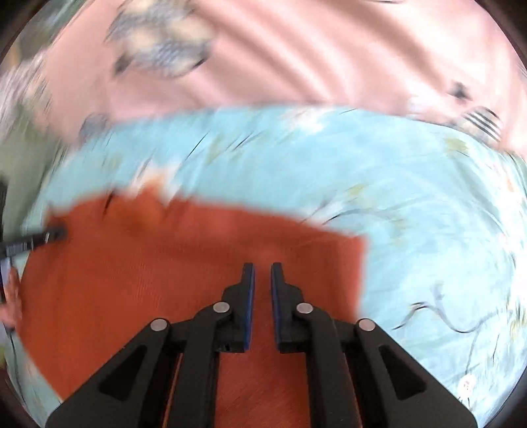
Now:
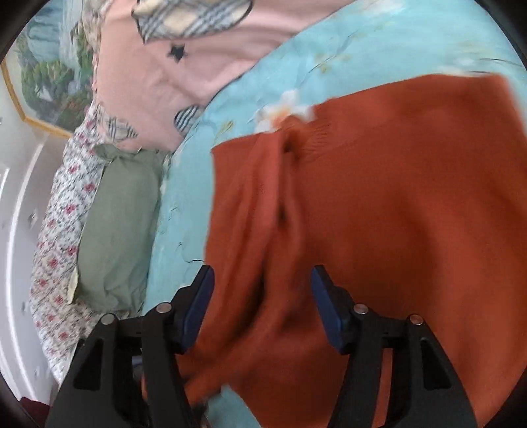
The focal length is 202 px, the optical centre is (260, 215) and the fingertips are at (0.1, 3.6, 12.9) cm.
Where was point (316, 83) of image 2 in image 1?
[198, 167]
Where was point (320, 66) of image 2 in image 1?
[212, 152]
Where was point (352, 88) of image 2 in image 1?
[219, 190]
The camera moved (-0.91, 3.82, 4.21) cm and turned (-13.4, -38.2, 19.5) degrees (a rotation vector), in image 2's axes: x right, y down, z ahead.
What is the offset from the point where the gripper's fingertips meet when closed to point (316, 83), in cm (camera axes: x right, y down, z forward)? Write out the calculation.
In image 1: (198, 167)
Lens distortion: too large to triangulate
Depth by eye ≈ 19.8 cm
Right of the camera ≈ 6.7 cm
Down from the camera ≈ -15.8 cm
From the fingertips = (right, down, depth) − fingertips = (6.7, -15.8, 19.8) − (0.1, 3.6, 12.9) = (6.6, -19.4, 6.9) cm
Between the fingers? no
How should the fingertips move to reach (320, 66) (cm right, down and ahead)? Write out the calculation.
In image 1: (212, 152)
Lens distortion: too large to triangulate
Depth by eye ≈ 19.6 cm
Right of the camera ≈ 7.6 cm
Down from the camera ≈ -19.0 cm
From the fingertips = (right, down, depth) − fingertips = (7.6, -19.0, 19.6) − (0.1, 3.6, 12.9) = (7.5, -22.6, 6.7) cm
Between the fingers? no
